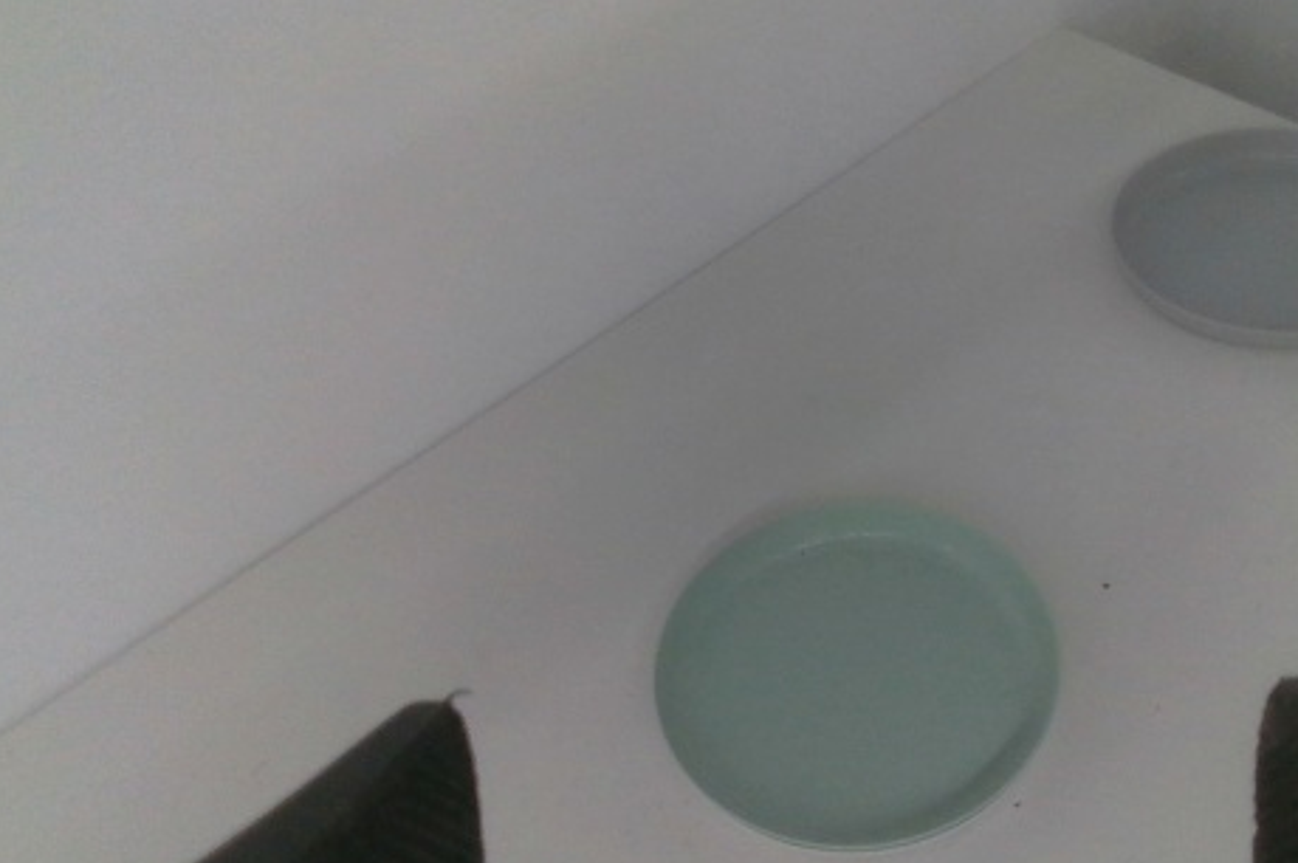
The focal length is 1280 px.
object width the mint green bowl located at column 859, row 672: 18.0 cm
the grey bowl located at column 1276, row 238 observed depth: 74.3 cm
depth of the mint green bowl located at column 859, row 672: 60.2 cm
